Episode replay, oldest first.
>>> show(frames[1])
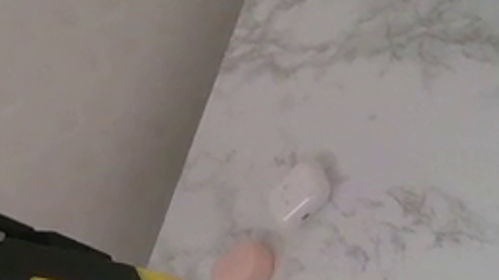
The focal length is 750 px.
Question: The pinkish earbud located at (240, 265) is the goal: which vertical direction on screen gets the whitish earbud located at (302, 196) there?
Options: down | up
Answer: down

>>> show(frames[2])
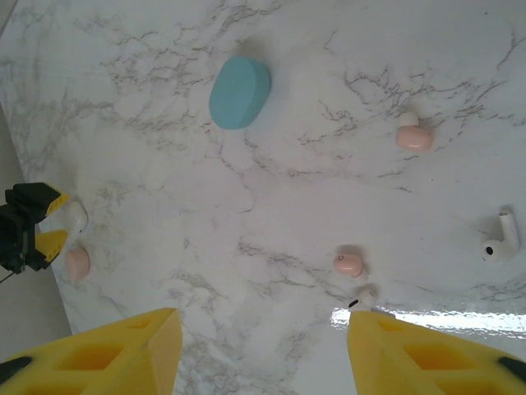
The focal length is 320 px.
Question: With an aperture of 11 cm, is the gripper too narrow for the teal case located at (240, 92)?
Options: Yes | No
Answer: No

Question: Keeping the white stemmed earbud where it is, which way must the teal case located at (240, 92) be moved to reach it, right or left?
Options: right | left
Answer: right

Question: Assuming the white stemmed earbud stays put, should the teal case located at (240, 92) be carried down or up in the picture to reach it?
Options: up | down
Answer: down

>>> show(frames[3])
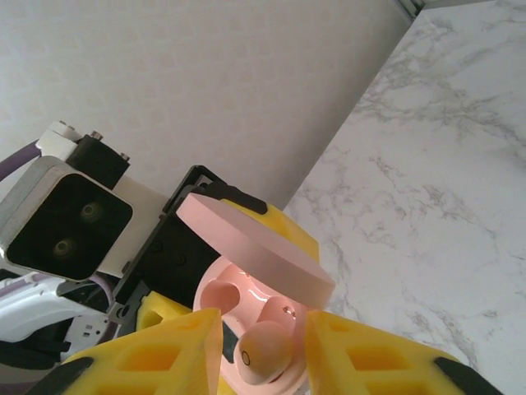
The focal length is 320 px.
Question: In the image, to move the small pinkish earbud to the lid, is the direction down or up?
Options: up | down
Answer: up

